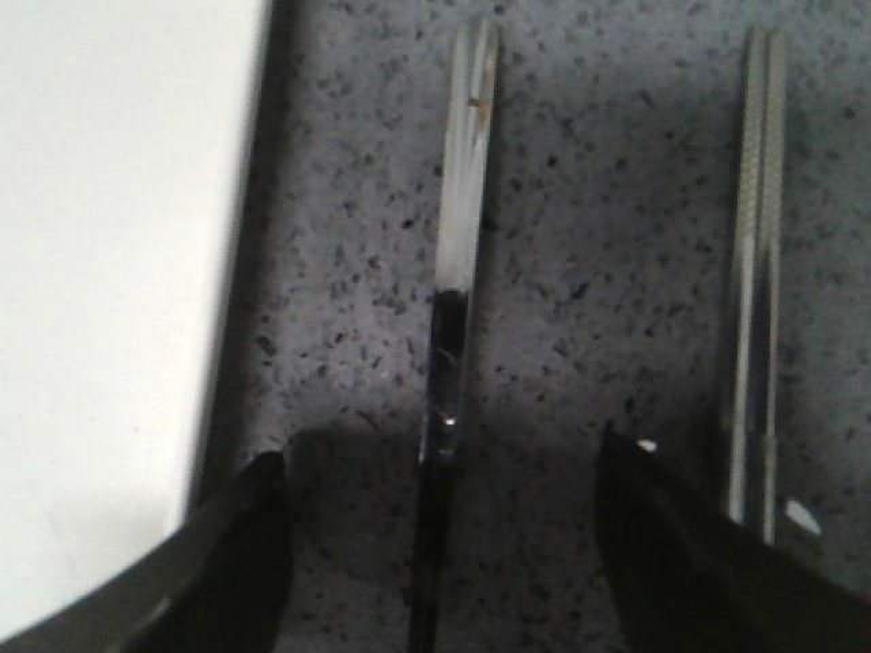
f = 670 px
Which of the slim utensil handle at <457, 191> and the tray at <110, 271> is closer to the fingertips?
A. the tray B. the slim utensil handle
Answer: B
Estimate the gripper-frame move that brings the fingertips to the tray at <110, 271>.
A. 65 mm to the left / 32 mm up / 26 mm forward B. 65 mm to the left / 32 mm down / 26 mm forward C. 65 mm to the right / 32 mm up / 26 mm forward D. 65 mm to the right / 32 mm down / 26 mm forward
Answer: A
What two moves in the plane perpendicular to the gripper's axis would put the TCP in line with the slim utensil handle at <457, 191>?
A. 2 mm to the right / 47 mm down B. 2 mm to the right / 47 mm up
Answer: B
